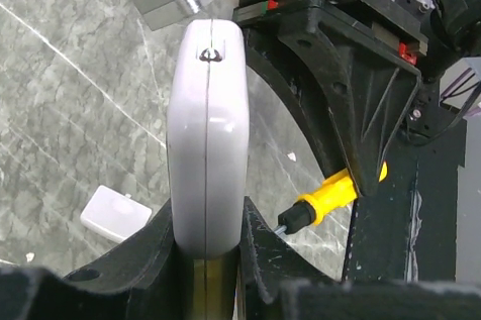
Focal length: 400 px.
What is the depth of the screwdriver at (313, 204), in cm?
21.9
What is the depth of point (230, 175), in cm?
8.2
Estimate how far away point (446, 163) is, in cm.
43.7
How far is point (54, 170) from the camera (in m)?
0.325
